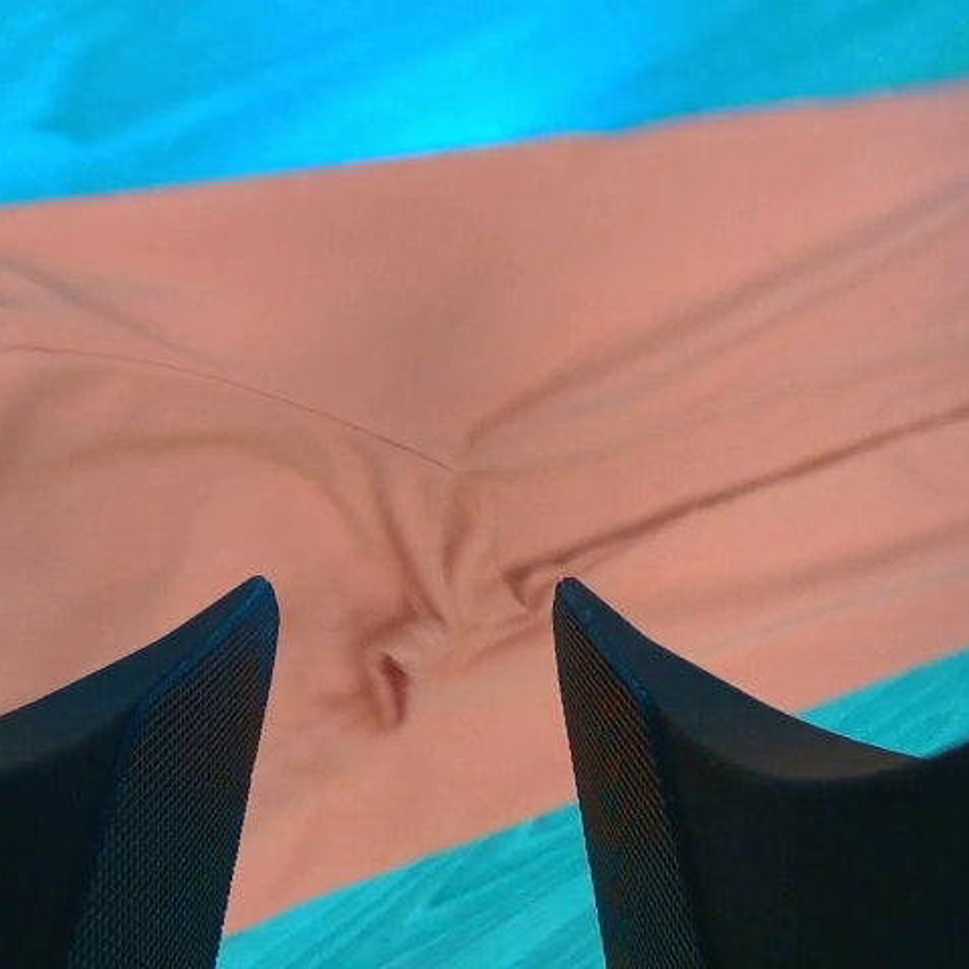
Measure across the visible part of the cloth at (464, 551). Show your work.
Real span ≈ 23.0 cm
Endpoints: (412, 160), (501, 827)
Span in pixels = √((501 - 412)² + (827 - 160)²) = 673 px
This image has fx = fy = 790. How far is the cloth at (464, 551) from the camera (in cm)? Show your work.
Distance = focal length × real span / span in pixels = 790 × 23.0 / 673 = 27.0 cm
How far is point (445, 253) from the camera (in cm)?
24.7
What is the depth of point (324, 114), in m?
0.231
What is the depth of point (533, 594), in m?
0.274
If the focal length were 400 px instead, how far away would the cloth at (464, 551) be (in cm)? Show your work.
Distance = focal length × real span / span in pixels = 400 × 23.0 / 673 = 13.7 cm
